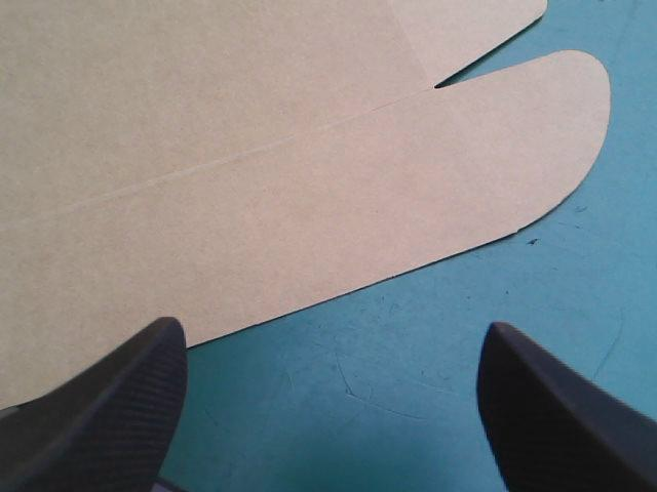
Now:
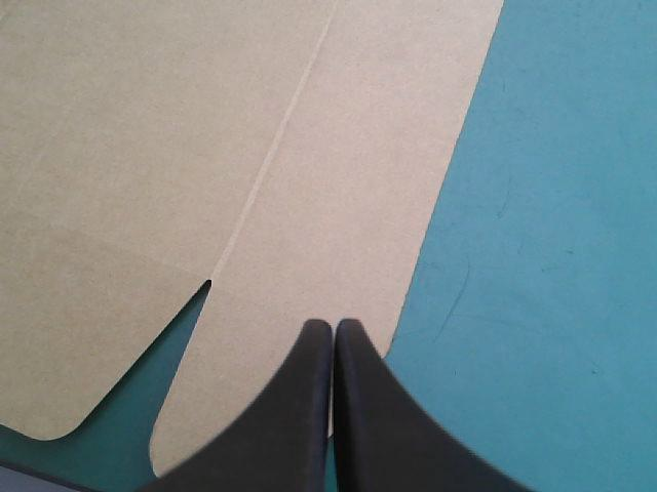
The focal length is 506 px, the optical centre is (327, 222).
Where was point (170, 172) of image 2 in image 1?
[305, 183]
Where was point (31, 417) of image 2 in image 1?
hidden
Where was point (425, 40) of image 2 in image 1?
[579, 74]
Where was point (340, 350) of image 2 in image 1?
on the gripper
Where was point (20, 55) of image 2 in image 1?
[178, 65]
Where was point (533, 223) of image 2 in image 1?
out of view
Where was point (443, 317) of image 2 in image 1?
[594, 370]
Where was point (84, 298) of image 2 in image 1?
[211, 297]
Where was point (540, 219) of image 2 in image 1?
out of view
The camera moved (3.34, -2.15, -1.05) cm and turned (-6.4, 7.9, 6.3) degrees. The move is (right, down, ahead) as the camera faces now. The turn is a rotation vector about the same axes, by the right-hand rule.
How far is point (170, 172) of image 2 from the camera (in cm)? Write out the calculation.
In image 1: (305, 183)
Lens distortion: small
Corrected for the turn = (305, 183) rotated by (6.4, -7.9, -6.3) degrees = (226, 131)
Disparity in x = 226 - 170 = 56 px
Pixels from centre = 226 - 327 = -101 px
Depth = (focal length · move right - pixels from centre · move ahead) / disparity = (506 · 3.34 - (-101) · (-1.05)) / 56 = (1690.04 - 106.05) / 56 = 1583.99 / 56 = 28.3 cm
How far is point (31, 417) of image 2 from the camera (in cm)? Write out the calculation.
In image 1: hidden, so can't triangulate
Depth ≈ 24.9 cm
